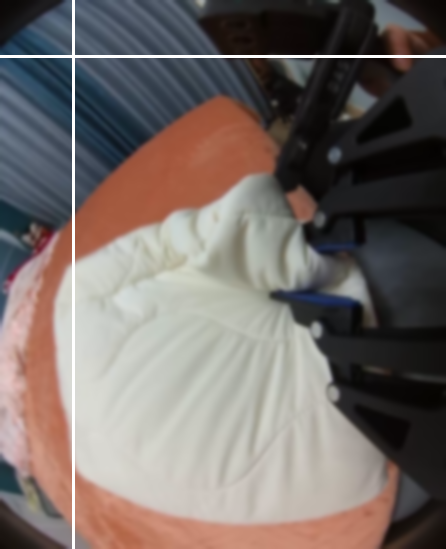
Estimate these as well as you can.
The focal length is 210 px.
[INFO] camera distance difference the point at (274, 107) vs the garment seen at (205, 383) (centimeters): 100.4
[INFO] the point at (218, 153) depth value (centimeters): 41.2
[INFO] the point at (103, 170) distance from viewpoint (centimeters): 131.8
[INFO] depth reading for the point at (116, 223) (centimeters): 54.0
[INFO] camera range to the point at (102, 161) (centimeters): 124.8
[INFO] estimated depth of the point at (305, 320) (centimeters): 9.0
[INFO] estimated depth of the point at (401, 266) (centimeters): 16.3
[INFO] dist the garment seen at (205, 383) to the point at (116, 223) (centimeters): 56.0
